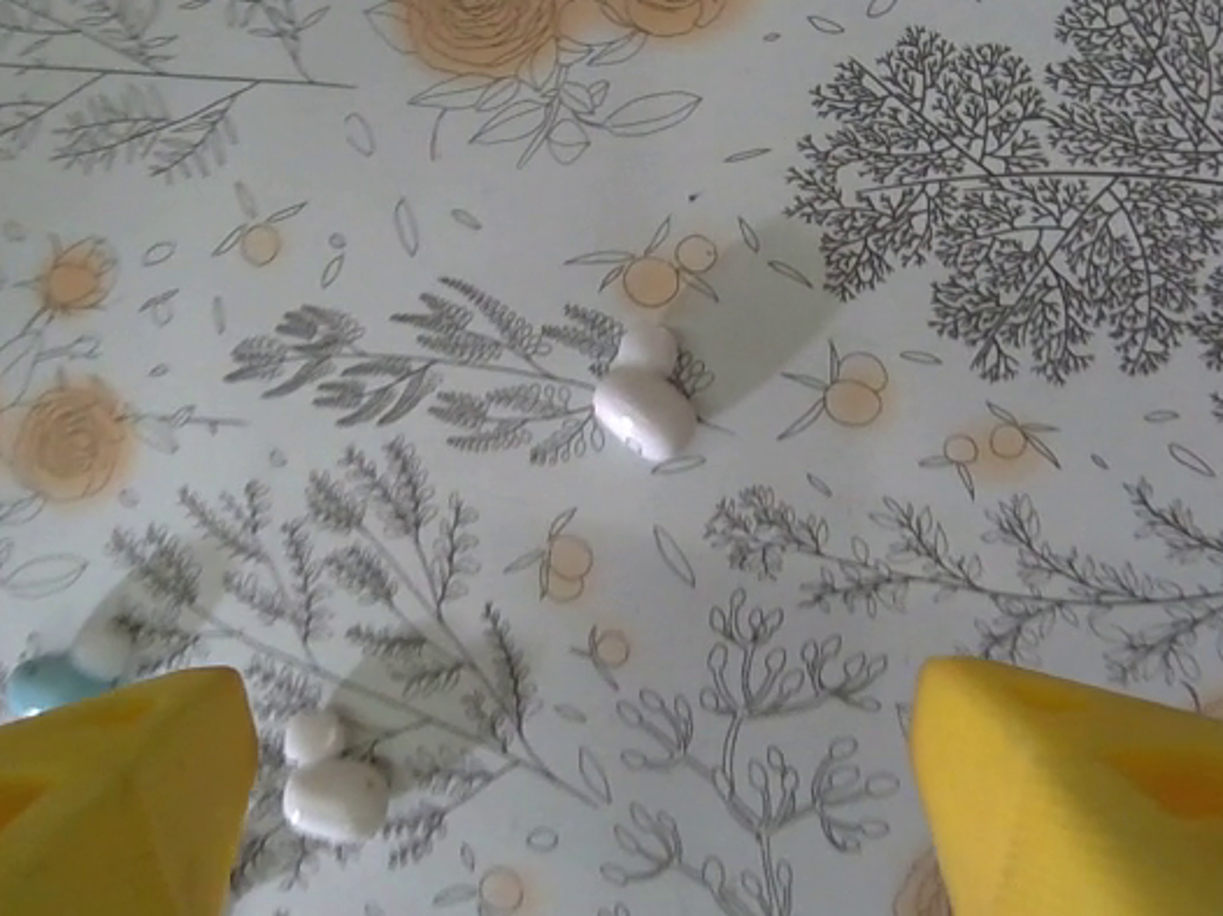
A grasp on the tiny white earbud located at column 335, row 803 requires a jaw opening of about 0.8 in.
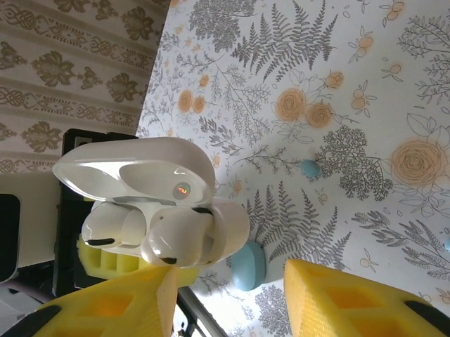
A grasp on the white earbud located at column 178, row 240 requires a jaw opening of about 0.8 in.
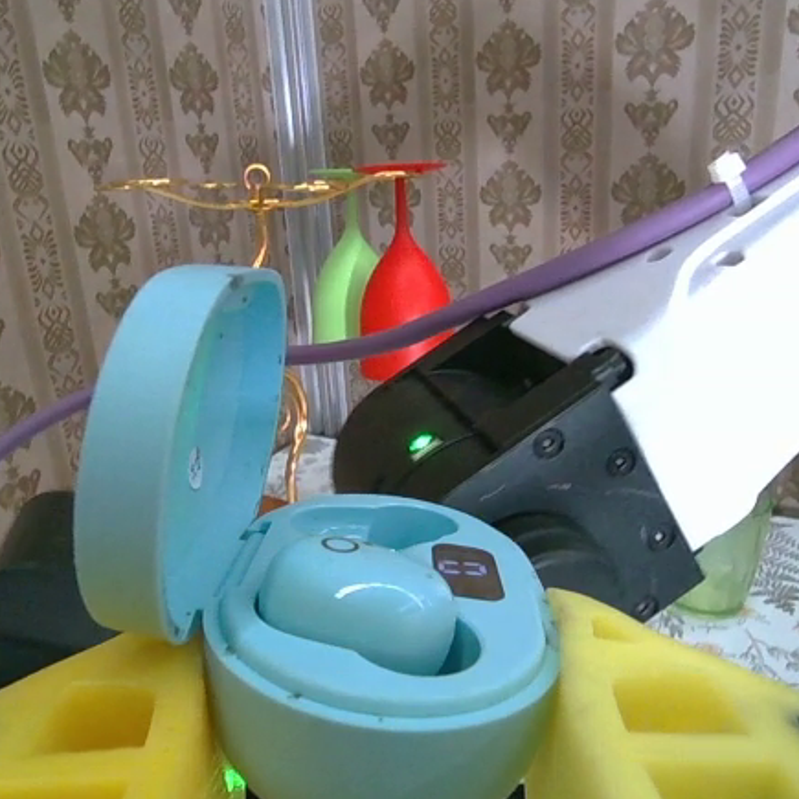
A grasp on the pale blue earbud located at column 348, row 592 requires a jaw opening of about 0.4 in.
